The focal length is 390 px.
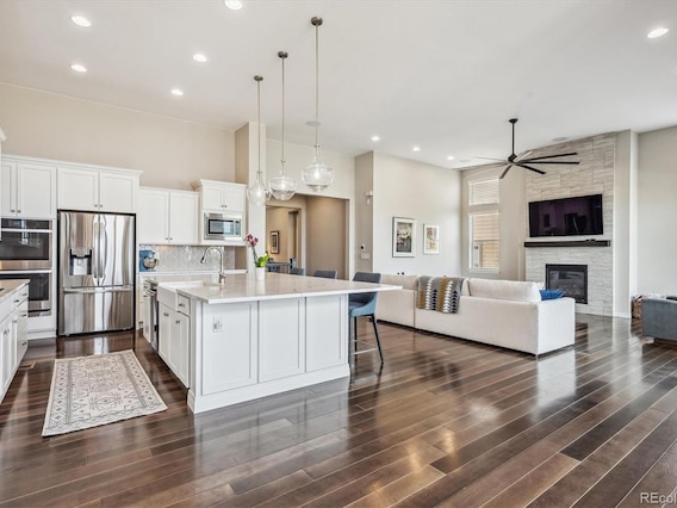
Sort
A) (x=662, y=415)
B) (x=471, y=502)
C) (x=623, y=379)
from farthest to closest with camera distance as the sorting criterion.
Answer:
1. (x=623, y=379)
2. (x=662, y=415)
3. (x=471, y=502)

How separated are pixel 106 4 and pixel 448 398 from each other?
4.60m

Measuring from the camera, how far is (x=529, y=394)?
10.9 feet

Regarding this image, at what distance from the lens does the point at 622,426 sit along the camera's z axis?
273 cm

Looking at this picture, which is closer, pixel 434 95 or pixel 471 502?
pixel 471 502

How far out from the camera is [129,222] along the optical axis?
5.63 m

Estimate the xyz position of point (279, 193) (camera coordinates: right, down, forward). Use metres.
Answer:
(-0.71, -0.73, 4.66)

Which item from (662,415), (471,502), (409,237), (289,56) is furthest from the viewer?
(409,237)

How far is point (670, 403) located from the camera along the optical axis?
311 centimetres

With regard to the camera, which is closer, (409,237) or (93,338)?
(93,338)

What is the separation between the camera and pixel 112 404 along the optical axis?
118 inches

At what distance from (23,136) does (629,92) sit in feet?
27.8

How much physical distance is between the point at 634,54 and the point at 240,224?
19.1ft

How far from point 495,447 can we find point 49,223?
571 cm

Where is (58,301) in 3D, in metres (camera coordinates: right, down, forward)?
(-3.73, 0.63, 5.13)

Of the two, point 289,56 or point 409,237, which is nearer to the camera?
point 289,56

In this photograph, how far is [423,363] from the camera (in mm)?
4174

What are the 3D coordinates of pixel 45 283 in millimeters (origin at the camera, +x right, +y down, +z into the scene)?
(-3838, 383, 5047)

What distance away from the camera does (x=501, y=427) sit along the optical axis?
8.86 feet

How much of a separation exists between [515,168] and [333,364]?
7568 mm

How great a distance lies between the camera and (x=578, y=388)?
348 cm

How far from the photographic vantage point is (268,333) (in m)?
3.22

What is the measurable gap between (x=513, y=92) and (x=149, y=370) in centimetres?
573
